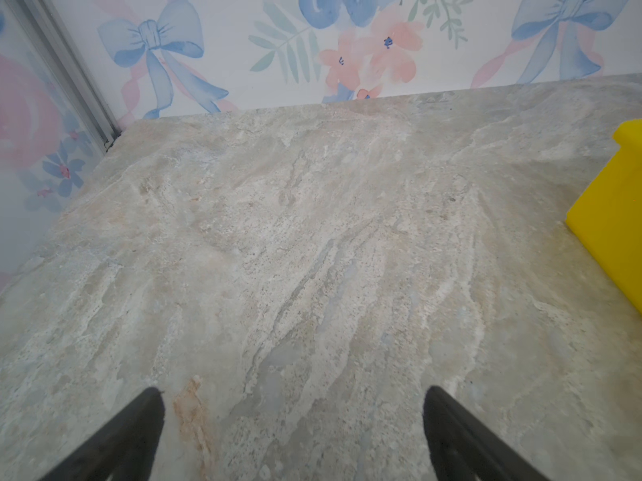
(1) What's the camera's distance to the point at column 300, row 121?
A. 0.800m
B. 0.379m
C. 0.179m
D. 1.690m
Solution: B.
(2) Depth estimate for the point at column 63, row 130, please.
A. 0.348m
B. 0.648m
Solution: A.
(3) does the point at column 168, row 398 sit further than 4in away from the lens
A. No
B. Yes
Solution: B.
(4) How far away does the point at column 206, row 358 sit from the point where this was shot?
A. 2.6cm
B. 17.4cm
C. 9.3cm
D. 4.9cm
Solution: B.
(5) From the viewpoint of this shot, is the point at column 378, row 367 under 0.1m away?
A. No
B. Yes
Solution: A.
